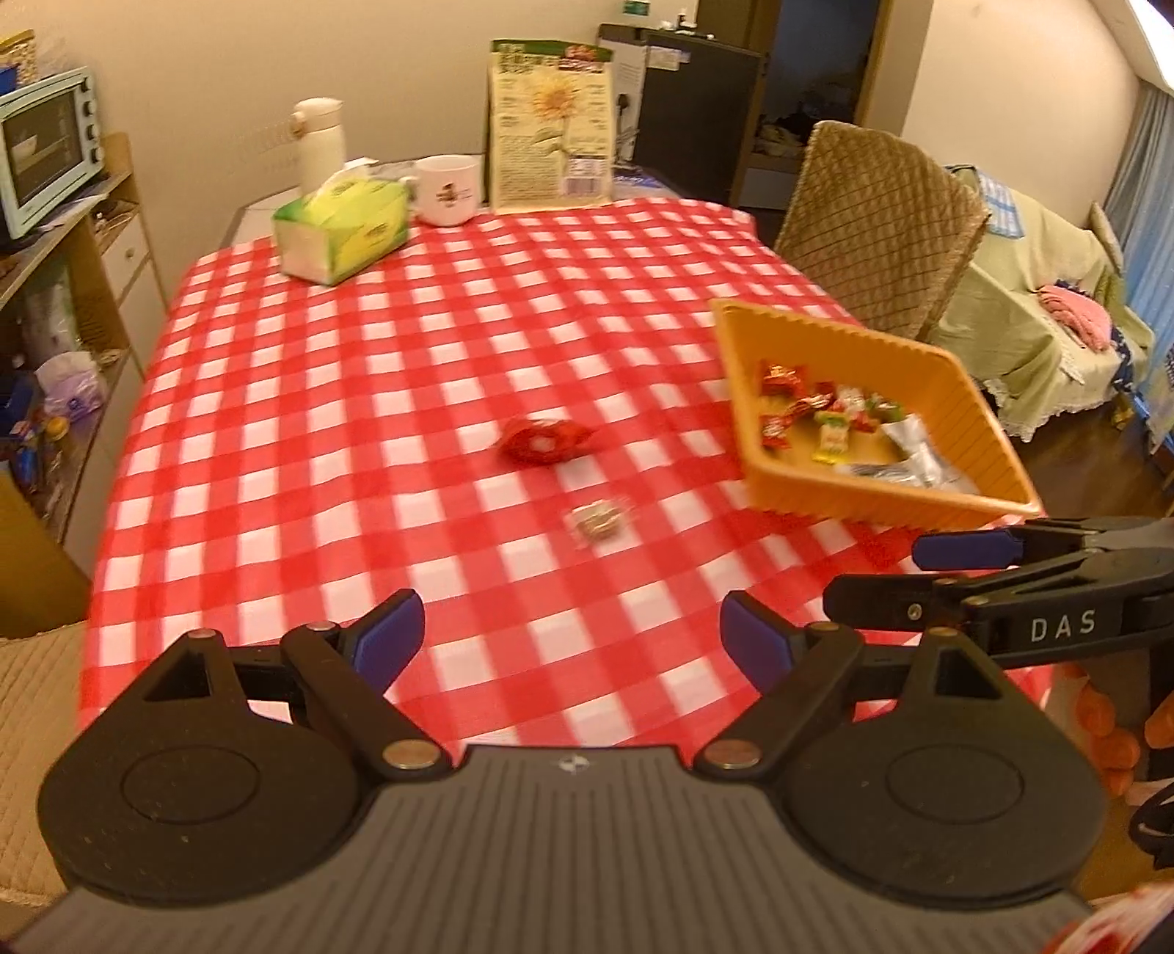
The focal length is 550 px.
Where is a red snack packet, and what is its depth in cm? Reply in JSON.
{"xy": [532, 442], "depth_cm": 37.1}
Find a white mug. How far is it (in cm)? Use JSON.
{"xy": [446, 183], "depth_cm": 61.3}
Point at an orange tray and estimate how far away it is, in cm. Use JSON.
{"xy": [927, 379], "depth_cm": 46.3}
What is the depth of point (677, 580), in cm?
32.6
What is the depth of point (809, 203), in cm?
100.8
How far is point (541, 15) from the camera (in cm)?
101.4
